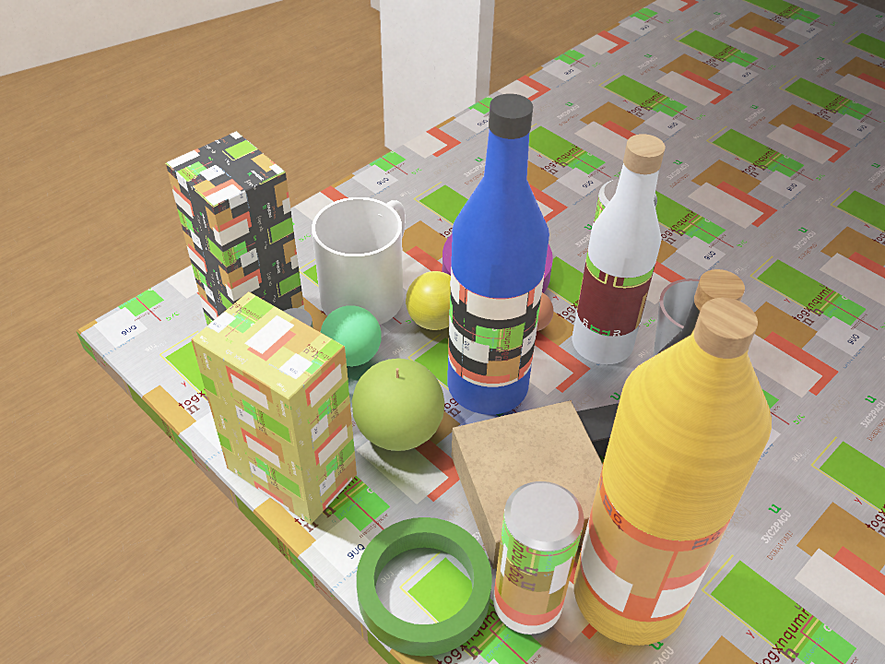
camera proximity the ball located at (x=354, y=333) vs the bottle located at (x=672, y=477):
the bottle
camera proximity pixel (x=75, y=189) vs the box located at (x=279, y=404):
the box located at (x=279, y=404)
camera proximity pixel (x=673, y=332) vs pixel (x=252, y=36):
pixel (x=673, y=332)
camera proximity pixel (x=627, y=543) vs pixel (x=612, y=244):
pixel (x=627, y=543)
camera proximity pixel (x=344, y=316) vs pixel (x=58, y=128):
pixel (x=344, y=316)
